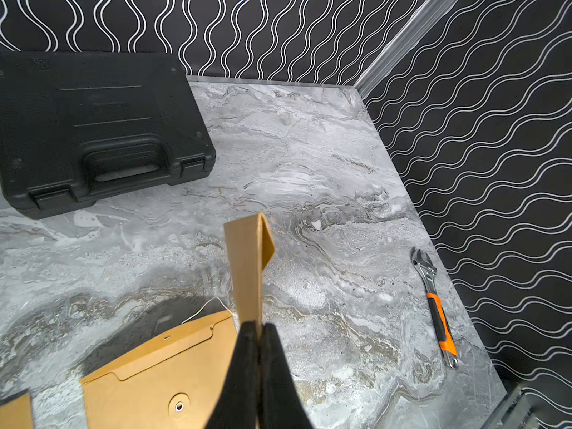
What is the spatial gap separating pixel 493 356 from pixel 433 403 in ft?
0.786

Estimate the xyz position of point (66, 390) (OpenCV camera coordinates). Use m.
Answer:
(-0.224, 0.168, 0.230)

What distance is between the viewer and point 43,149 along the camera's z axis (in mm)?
225

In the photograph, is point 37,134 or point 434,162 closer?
point 37,134

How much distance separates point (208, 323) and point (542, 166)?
60.3 centimetres

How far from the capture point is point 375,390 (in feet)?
1.302

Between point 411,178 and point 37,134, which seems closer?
point 37,134

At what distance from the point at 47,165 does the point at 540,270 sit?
764 mm

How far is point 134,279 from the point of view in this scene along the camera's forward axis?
28.6 cm

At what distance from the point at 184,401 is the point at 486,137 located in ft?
2.198

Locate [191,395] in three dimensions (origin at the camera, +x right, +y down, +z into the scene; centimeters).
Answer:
(-11.2, 19.8, 28.0)

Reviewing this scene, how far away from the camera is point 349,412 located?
0.367 meters

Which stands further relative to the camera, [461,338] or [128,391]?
[461,338]

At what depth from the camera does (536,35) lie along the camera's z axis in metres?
0.443

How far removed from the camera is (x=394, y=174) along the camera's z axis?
60.9 centimetres

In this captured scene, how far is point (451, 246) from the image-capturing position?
0.602 metres

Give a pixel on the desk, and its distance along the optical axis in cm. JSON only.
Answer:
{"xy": [351, 177], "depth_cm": 53.4}

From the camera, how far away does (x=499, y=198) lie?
0.519 m
